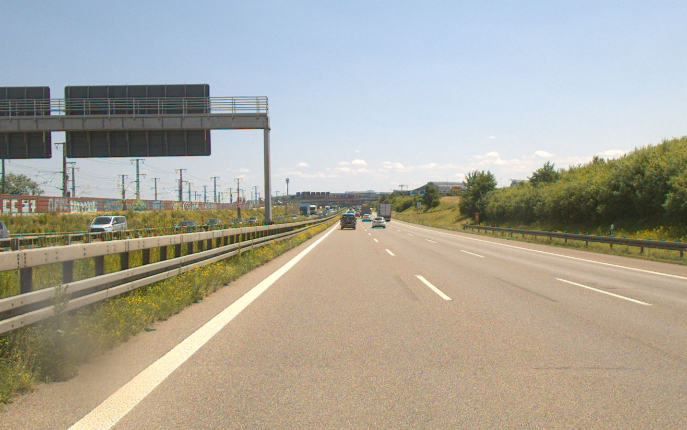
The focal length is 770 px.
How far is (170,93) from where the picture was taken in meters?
48.9

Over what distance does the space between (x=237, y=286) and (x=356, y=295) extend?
127 inches

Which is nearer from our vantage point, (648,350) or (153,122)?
(648,350)

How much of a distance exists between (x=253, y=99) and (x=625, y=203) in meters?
33.3

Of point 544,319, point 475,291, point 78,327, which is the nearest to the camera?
point 78,327

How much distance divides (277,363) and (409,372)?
146cm

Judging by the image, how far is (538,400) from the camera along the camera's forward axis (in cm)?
666

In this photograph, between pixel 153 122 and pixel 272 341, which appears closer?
pixel 272 341

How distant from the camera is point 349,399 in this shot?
21.9 feet

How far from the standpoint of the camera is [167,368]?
797 cm

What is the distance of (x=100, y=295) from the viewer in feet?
33.1

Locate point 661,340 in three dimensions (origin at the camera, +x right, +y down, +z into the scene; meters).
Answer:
(4.19, 1.58, 10.14)

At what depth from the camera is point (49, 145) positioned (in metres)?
49.1

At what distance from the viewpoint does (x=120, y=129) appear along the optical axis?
1879 inches

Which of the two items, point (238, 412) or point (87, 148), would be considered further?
point (87, 148)

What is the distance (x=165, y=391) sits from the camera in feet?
23.1

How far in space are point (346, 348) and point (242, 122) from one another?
3943 cm

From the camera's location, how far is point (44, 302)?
8.29m

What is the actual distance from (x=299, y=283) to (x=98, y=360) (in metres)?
10.4

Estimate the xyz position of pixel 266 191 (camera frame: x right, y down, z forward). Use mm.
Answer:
(-4705, -1341, 47507)

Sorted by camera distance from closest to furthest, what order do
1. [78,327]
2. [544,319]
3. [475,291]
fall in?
[78,327]
[544,319]
[475,291]

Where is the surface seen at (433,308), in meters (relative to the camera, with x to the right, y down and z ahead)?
(1.60, 1.57, 13.64)

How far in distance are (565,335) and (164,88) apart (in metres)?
42.0
